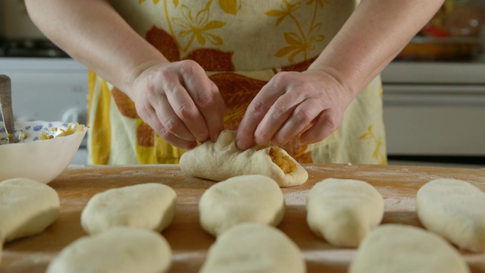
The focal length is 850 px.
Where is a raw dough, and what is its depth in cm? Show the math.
Position in the image: (242, 161)
Endpoints: (183, 155), (307, 172)
Span in pixels = sqrt((307 - 183)^2 + (172 - 155)^2) = 125 px
Actual span: about 13.0 cm
Depth = focal length * actual span / span in pixels = 850 * 13.0 / 125 = 88.4 cm
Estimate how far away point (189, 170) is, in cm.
88.9
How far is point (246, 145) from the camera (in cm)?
88.1
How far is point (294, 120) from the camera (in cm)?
82.2
